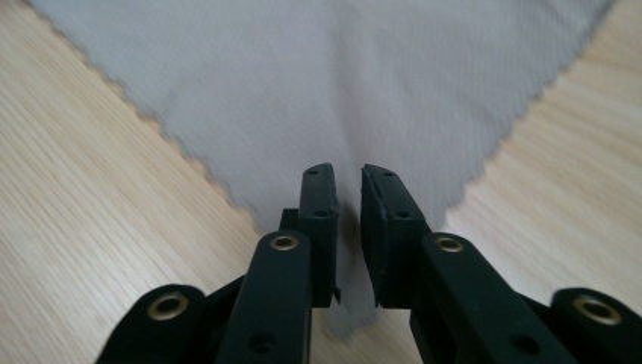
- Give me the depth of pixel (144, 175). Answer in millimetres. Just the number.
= 124
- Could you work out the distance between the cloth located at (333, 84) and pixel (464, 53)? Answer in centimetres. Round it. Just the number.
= 7
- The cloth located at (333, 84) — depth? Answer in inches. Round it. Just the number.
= 6
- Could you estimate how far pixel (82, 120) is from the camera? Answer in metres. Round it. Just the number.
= 0.13
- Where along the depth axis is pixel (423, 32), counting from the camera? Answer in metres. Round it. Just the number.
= 0.16
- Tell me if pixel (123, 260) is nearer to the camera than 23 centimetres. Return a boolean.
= True
